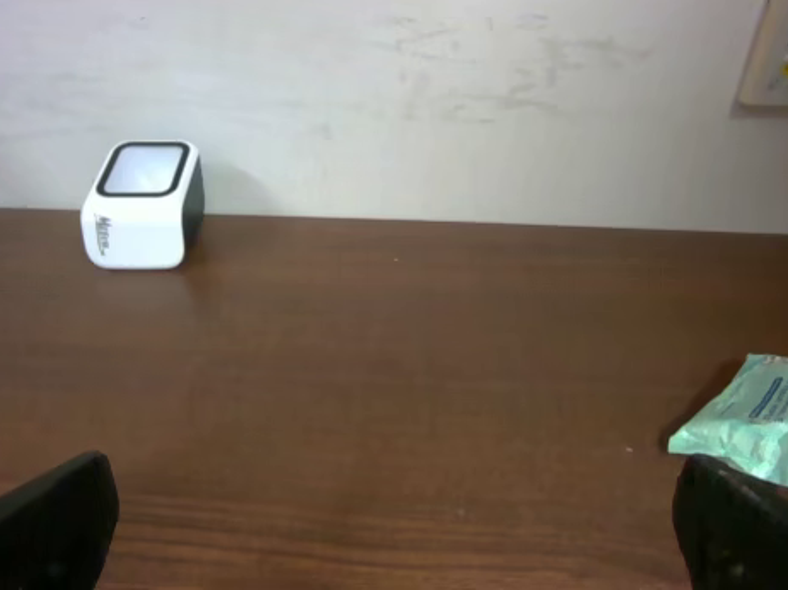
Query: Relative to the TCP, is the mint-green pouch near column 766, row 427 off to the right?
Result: yes
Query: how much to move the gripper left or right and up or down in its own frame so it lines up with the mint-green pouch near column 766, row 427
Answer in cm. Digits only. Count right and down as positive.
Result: [20.5, 12.6]
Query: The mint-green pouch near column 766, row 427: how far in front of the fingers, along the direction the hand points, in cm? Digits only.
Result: 17.0
